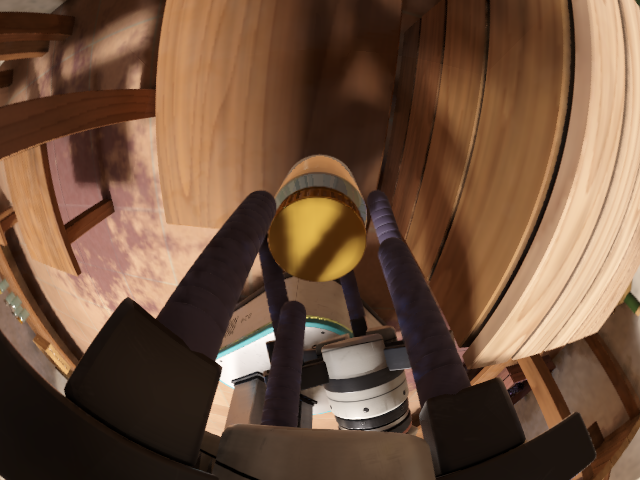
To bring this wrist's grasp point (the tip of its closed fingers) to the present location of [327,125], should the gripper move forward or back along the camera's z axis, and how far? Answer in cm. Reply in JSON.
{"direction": "forward", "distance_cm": 8.0}

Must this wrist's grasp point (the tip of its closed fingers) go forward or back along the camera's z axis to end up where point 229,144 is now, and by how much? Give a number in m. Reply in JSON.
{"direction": "forward", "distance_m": 0.088}

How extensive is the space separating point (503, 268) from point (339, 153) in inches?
7.49

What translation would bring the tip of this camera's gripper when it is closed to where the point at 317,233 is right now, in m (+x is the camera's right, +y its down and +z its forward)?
(0.001, -0.012, 0.007)

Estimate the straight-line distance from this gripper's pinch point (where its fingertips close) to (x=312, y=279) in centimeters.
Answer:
3.1

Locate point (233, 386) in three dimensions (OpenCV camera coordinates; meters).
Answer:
(-0.286, 0.485, 0.667)

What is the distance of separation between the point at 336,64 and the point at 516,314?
27.8 centimetres

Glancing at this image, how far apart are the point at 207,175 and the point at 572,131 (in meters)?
0.339

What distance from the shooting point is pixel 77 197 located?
0.607 meters

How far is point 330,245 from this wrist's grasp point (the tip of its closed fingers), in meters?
0.015

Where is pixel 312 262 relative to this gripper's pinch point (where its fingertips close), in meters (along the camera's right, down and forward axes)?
(-0.003, 0.006, 0.018)

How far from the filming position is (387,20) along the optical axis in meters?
0.162

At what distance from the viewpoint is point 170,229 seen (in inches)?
26.56

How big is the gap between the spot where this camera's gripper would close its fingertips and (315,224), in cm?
1.8

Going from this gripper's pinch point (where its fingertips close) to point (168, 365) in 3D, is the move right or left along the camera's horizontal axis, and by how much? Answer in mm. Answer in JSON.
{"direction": "left", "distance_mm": 25}

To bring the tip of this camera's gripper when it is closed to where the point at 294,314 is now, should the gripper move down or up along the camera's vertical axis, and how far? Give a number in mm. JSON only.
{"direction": "down", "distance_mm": 37}

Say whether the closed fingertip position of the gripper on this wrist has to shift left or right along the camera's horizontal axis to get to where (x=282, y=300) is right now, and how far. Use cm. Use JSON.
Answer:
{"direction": "left", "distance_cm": 2.6}

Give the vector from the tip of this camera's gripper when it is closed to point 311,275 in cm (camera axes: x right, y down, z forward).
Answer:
(-0.4, 1.6, 2.3)

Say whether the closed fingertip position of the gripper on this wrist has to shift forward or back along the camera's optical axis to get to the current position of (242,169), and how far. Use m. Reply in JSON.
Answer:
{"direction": "forward", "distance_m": 0.102}

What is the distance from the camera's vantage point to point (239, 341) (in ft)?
1.789
